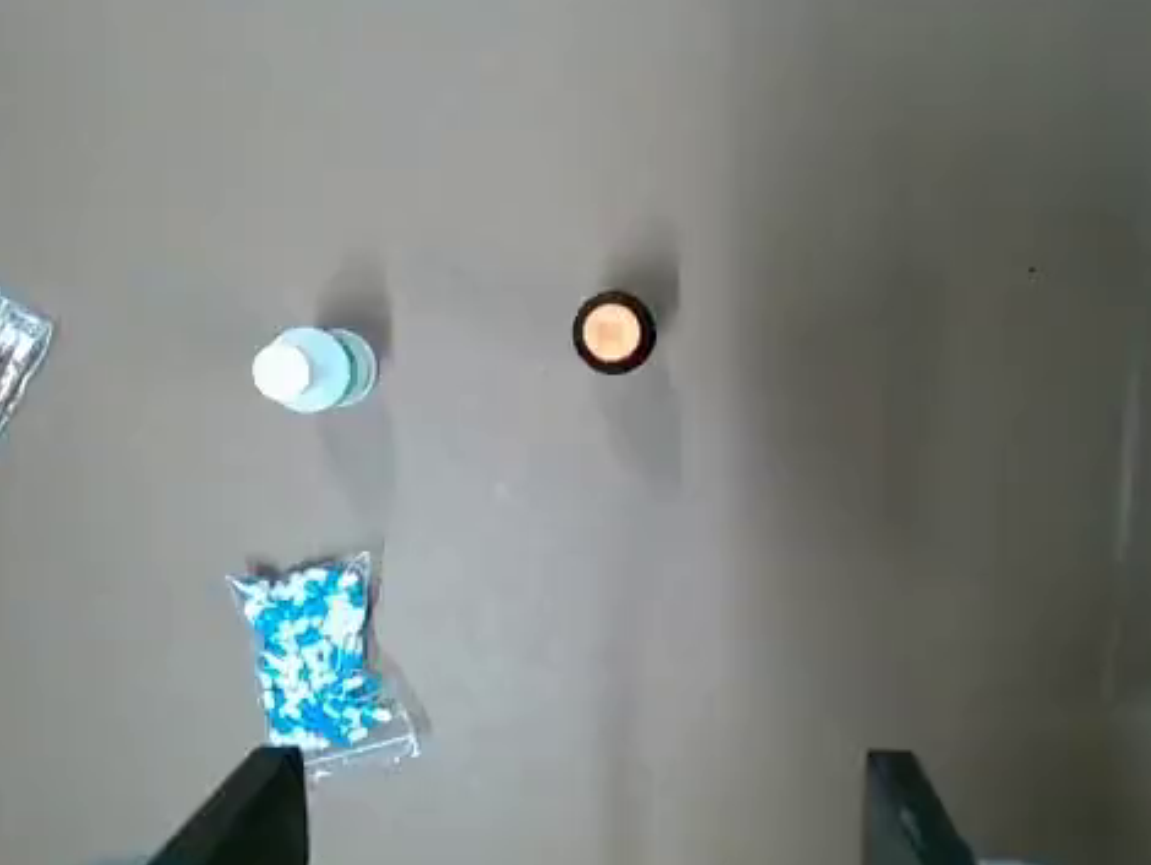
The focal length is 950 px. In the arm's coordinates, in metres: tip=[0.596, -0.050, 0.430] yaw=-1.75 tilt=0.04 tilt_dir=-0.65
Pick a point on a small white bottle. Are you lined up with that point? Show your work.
Small white bottle: at (312, 368)
Where the gripper would land: (625, 478)
Error right in the picture ≈ -0.161 m
Error up in the picture ≈ 0.068 m
Picture right, in the arm's axes = (cos(yaw), sin(yaw)) = (cos(-1.75), sin(-1.75)) = (-0.178, -0.984)
Picture up, in the arm's axes = (-sin(yaw), cos(yaw)) = (0.984, -0.178)
Move = error right × picture right + error up × picture up = -0.161 × (-0.178, -0.984) + 0.068 × (0.984, -0.178) = (0.096, 0.146) m
New position = tip + move = (0.596, -0.050) + (0.096, 0.146) = (0.692, 0.096) m
Length of the move = √(0.096² + 0.146²) = 0.175 m
Lined up (within 0.02 m)? 0.175 ≥ 0.02, so no
